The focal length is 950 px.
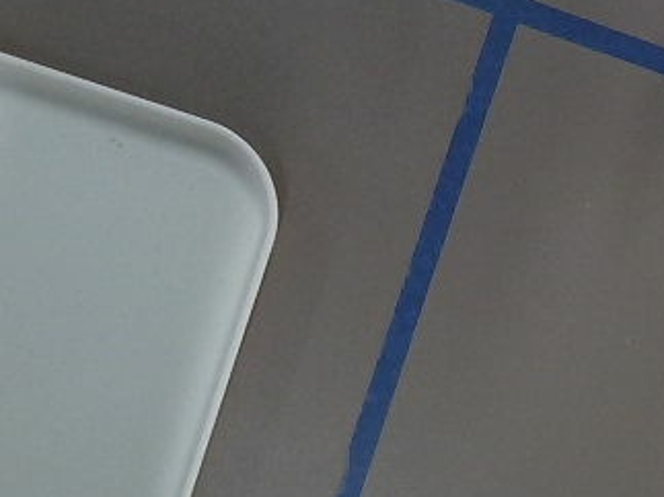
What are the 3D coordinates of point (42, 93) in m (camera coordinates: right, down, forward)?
(-0.105, -0.057, 0.360)

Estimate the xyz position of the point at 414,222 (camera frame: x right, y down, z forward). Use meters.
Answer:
(0.032, -0.010, 0.364)

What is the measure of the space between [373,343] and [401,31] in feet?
0.395

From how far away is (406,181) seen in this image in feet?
1.194

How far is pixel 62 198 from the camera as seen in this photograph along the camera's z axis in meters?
0.361

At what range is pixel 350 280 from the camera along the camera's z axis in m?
0.365

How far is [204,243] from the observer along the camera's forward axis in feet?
1.186

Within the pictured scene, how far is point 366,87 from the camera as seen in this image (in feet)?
1.190

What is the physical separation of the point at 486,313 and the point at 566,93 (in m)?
0.091

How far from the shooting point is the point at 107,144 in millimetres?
360

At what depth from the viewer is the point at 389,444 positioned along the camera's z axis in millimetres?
367

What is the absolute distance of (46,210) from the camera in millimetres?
361

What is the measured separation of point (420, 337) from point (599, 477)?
0.299 ft

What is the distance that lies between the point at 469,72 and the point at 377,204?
0.062 m

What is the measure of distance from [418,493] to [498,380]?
5.4 centimetres

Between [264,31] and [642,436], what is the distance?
0.216 m

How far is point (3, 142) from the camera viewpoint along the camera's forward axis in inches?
14.19

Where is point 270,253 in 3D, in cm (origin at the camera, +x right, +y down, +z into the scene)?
(-2.3, 0.2, 36.5)
